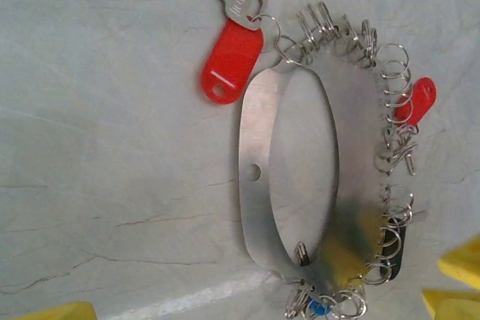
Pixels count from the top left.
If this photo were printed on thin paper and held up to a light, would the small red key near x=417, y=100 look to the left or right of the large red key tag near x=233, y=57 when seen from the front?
Right.
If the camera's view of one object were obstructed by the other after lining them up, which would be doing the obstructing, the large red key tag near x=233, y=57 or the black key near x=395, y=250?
The large red key tag.
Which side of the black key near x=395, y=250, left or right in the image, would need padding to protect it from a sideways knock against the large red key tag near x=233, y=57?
Left.
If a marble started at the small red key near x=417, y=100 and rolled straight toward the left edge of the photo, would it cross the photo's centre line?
Yes.
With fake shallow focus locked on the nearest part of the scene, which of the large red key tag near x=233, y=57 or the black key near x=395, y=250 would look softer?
The black key.
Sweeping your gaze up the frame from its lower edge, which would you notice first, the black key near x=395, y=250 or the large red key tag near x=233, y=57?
The black key.
